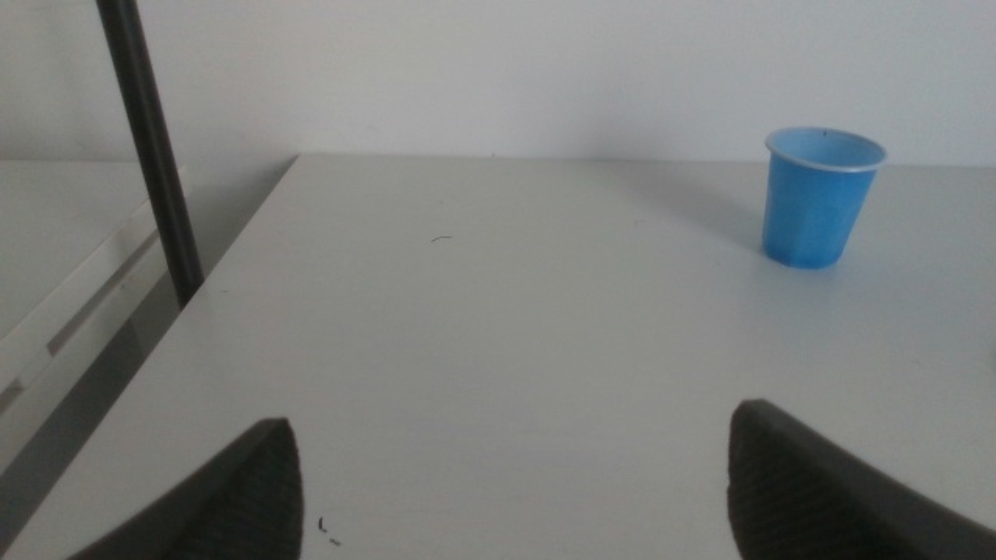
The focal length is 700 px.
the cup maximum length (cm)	9.4
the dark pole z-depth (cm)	44.2
